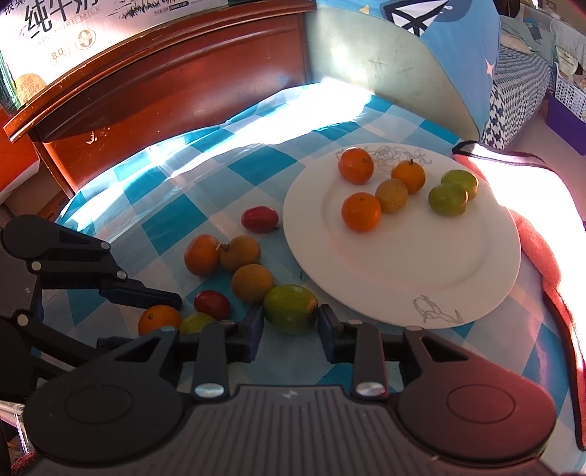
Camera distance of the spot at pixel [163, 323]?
0.156 m
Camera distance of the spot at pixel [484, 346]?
0.138 m
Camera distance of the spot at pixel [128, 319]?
0.188 m
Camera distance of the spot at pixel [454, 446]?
0.032 m
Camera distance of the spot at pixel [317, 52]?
0.390 m
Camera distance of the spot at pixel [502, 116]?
0.293 m
